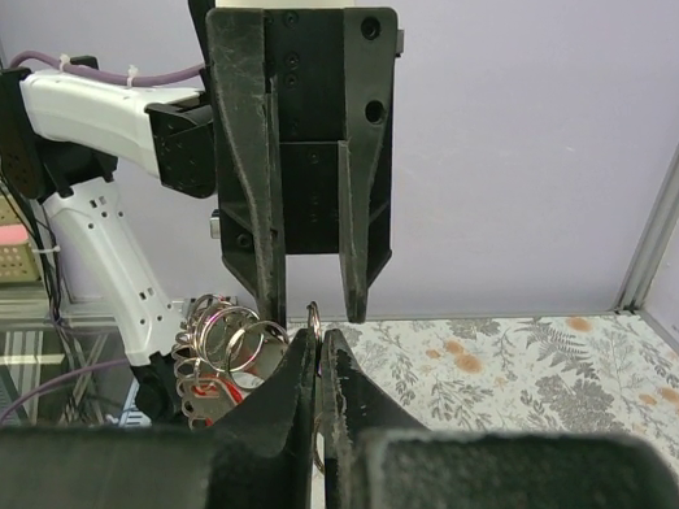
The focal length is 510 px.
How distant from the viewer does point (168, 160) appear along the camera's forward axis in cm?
34.8

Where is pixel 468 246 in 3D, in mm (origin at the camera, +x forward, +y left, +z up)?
(882, -220, 14)

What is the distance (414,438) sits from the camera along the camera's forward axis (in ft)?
0.111

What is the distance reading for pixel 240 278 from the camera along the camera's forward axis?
0.668ft

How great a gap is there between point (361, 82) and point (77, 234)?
0.402 metres

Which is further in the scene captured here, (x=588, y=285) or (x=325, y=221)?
(x=588, y=285)

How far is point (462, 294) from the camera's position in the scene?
0.931 m

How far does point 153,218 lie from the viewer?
2.655ft

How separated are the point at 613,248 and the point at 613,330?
0.149 metres

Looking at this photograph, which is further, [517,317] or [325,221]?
[517,317]

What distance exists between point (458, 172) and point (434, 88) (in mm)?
138

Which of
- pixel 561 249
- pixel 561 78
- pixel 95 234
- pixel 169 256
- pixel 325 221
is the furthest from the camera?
pixel 561 249

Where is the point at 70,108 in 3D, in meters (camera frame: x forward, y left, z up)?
(0.406, 0.217, 0.118)

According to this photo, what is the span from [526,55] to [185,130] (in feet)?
1.891

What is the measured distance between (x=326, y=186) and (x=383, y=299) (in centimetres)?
71.5

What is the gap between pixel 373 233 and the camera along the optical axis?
22.4 cm

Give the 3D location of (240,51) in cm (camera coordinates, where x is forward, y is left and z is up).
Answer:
(19.0, 3.7, 7.5)

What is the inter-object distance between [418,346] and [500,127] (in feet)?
1.166

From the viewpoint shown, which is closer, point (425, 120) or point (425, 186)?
point (425, 120)

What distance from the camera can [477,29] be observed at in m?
0.708

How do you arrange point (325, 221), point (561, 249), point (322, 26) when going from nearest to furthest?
point (322, 26) → point (325, 221) → point (561, 249)

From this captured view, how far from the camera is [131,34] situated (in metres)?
0.669

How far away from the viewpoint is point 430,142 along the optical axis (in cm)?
78.3
